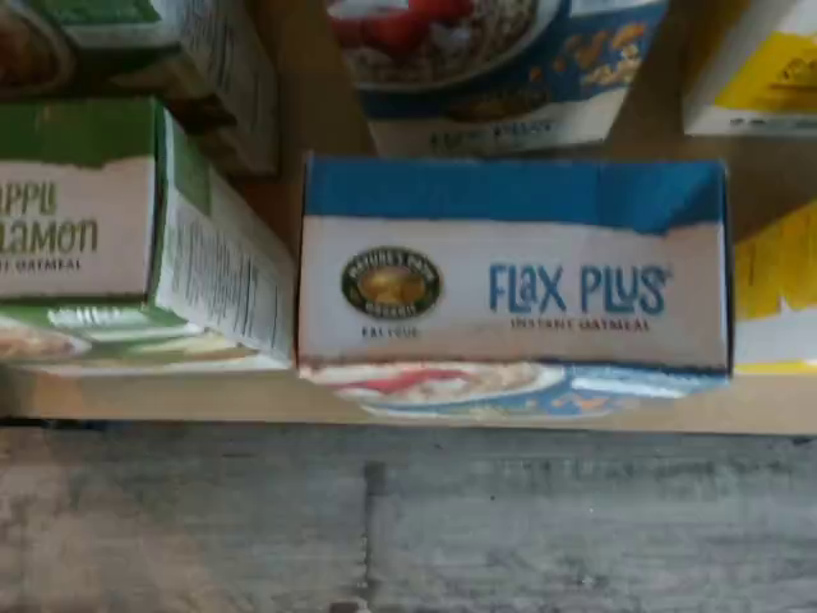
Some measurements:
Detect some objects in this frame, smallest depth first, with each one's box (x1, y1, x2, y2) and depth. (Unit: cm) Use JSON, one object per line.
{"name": "blue oatmeal box", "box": [297, 158, 733, 418], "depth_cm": 22.7}
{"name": "green oatmeal box", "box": [0, 98, 295, 375], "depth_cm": 22.9}
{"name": "yellow and white box", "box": [735, 201, 817, 374], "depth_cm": 30.9}
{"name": "green oatmeal box", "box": [0, 0, 278, 176], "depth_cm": 32.4}
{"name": "blue oatmeal box", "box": [324, 0, 668, 157], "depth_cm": 32.4}
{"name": "yellow and white box", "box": [684, 0, 817, 137], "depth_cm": 34.4}

